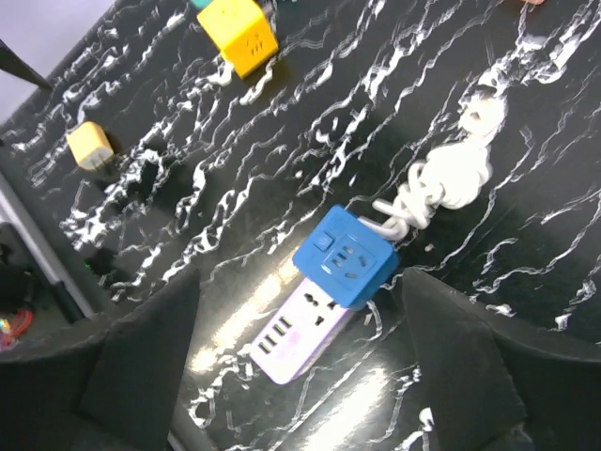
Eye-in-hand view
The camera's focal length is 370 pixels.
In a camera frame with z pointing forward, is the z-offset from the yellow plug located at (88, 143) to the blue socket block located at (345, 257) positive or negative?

Negative.

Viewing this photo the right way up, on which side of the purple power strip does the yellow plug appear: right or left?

Left.

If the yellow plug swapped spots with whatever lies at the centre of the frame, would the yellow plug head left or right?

Right.

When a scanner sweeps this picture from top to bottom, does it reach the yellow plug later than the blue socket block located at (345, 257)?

No.

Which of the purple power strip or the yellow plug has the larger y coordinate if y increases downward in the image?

The purple power strip.

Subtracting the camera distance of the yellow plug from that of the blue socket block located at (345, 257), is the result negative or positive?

Negative.

